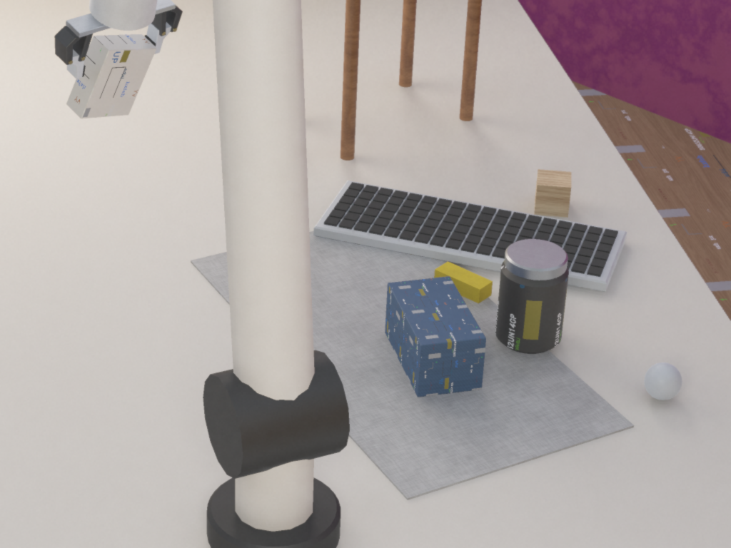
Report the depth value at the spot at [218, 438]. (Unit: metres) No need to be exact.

1.6 m

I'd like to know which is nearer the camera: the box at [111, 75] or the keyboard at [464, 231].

the box

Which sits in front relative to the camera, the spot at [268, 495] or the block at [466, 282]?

the spot at [268, 495]

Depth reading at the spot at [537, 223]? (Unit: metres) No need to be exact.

2.2 m

